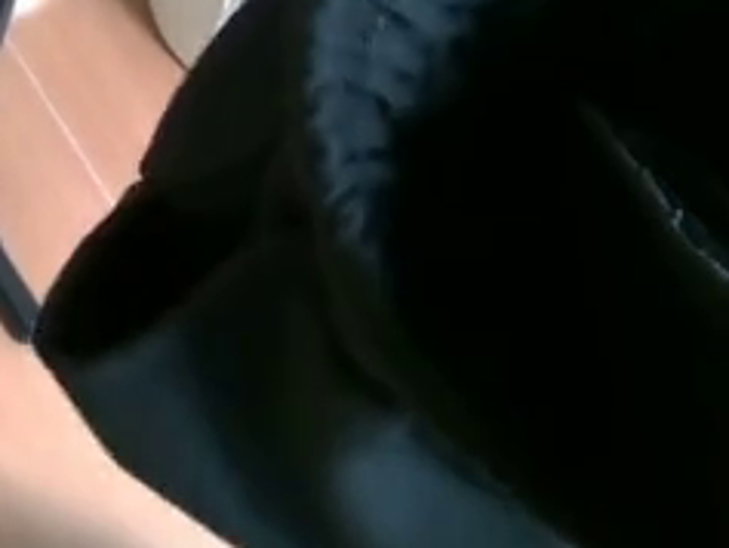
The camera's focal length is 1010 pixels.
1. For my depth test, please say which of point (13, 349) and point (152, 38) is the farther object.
point (152, 38)
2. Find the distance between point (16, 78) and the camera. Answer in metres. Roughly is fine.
around 1.2 m
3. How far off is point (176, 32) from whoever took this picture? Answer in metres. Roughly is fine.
around 1.3 m
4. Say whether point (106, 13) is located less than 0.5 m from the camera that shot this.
no
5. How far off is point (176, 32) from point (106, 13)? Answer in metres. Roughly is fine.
around 0.1 m
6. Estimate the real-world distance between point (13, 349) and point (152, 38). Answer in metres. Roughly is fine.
around 0.5 m
